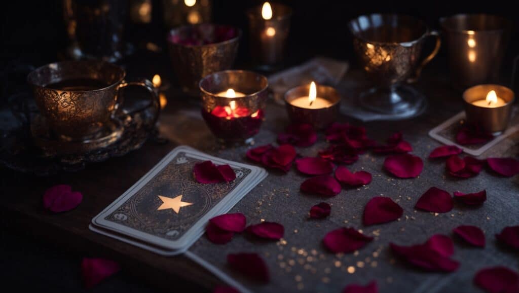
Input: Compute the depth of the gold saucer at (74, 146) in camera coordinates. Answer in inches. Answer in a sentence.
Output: From the lens, the gold saucer at (74, 146) is about 27 inches away.
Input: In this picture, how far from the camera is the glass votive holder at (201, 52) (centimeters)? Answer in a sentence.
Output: The glass votive holder at (201, 52) appears at a camera distance of 76 centimeters.
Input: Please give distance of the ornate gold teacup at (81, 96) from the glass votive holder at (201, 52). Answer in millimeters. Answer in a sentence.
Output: distance from the ornate gold teacup at (81, 96) to the glass votive holder at (201, 52) is roughly 142 millimeters
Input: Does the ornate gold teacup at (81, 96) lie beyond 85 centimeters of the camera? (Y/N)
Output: N.
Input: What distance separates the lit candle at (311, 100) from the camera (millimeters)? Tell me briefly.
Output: The lit candle at (311, 100) sits 739 millimeters from the camera.
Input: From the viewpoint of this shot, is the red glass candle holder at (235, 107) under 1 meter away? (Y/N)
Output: Y.
